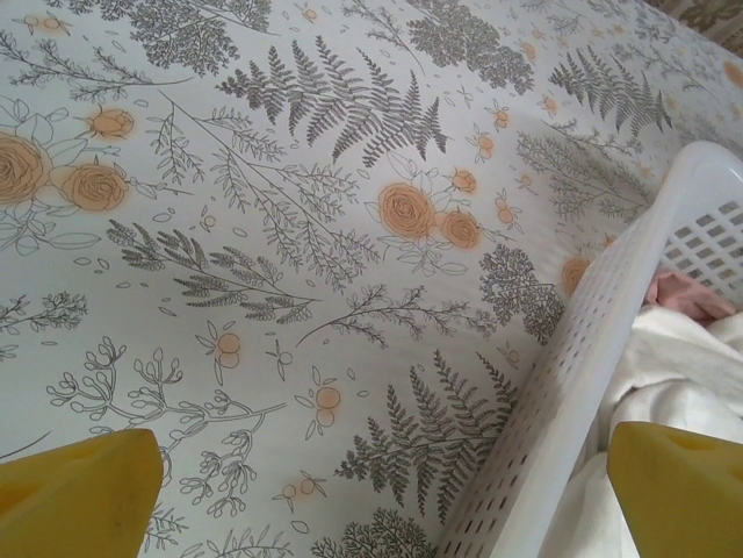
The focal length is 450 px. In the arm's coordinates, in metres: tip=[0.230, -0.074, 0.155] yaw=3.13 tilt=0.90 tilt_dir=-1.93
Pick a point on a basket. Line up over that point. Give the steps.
Basket: at (690, 231)
Where the gripper would land: (266, 454)
Gap right in the image ~ 0.255 m
Gap up in the image ~ 0.134 m
Image right, in the arm's axes = (cos(yaw), sin(yaw)) = (cos(3.13), sin(3.13)) = (-1.000, 0.012)
Image up, in the arm's axes = (-sin(yaw), cos(yaw)) = (-0.012, -1.000)
Move = gap right * image right + gap up * image up = 0.255 * (-1.000, 0.012) + 0.134 * (-0.012, -1.000) = (-0.257, -0.131) m
Goal = tip + move = (0.230, -0.074) + (-0.257, -0.131) = (-0.027, -0.205) m
Distance to move = sqrt((-0.257)**2 + (-0.131)**2) = 0.288 m
Lined up already (within 0.02 m)? 0.288 >= 0.02, so no
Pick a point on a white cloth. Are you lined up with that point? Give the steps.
White cloth: at (677, 378)
Where the gripper would land: (266, 454)
Gap right in the image ~ 0.203 m
Gap up in the image ~ 0.035 m
Image right, in the arm's axes = (cos(yaw), sin(yaw)) = (cos(3.13), sin(3.13)) = (-1.000, 0.012)
Image up, in the arm's axes = (-sin(yaw), cos(yaw)) = (-0.012, -1.000)
Move = gap right * image right + gap up * image up = 0.203 * (-1.000, 0.012) + 0.035 * (-0.012, -1.000) = (-0.203, -0.033) m
Goal = tip + move = (0.230, -0.074) + (-0.203, -0.033) = (0.027, -0.107) m
Distance to move = sqrt((-0.203)**2 + (-0.033)**2) = 0.206 m
Lined up (within 0.02 m)? 0.206 >= 0.02, so no
